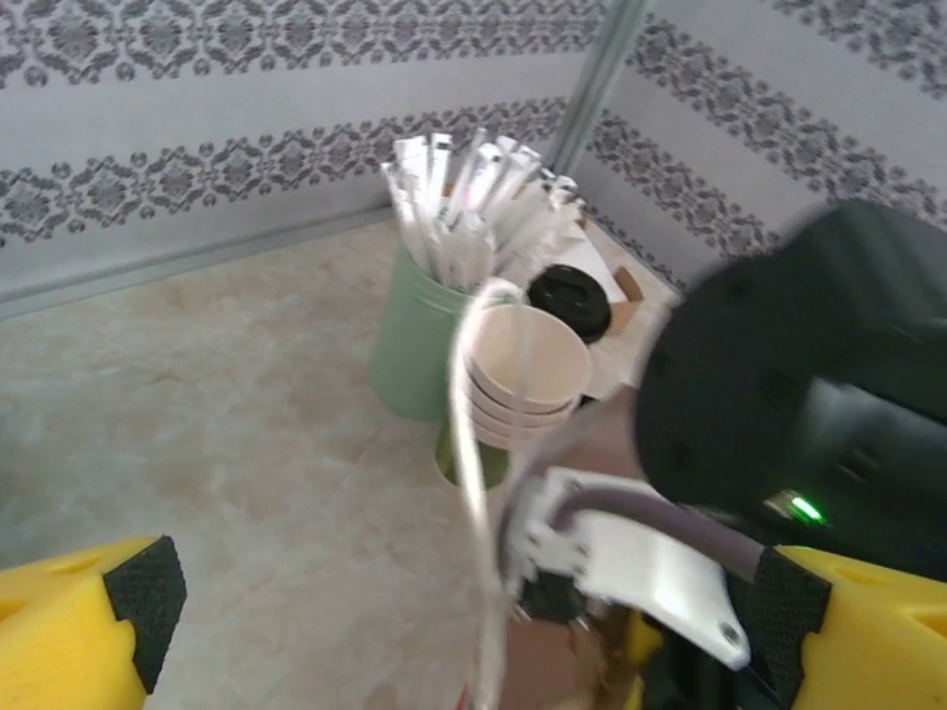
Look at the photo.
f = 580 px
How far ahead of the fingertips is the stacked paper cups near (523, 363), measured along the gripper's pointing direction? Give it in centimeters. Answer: Approximately 32.3 centimetres.
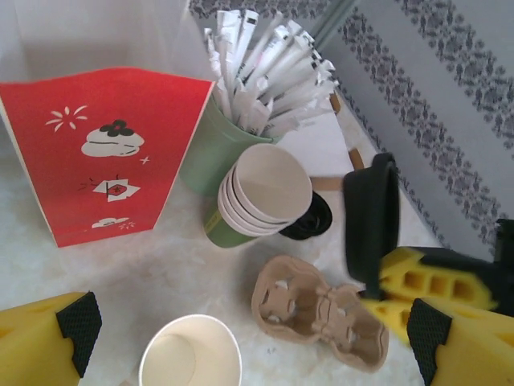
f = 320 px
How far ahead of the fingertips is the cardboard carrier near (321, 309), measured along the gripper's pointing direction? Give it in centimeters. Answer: Approximately 24.0 centimetres.
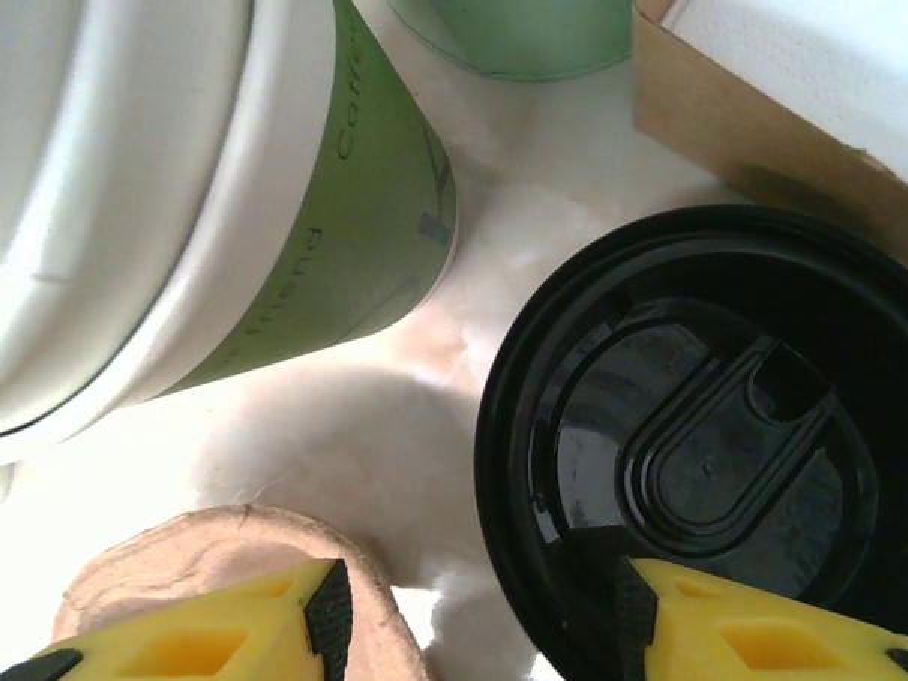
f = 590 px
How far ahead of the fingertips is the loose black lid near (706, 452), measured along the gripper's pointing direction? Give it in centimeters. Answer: Approximately 3.8 centimetres.
